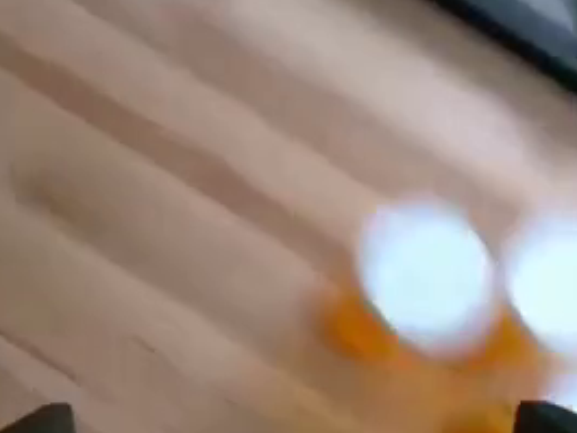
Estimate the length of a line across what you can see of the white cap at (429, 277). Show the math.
True span ≈ 4.4 cm
Endpoints: (360, 277), (493, 277)
Apparent span = 493 − 360 = 133 px
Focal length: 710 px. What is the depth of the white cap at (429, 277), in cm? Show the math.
Distance = focal length × true span / apparent span = 710 × 4.4 / 133 = 23.5 cm
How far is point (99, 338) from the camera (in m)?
0.269
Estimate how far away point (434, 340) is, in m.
0.227
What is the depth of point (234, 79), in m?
0.304
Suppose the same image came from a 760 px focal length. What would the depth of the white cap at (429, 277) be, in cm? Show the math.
Distance = focal length × true span / apparent span = 760 × 4.4 / 133 = 25.1 cm
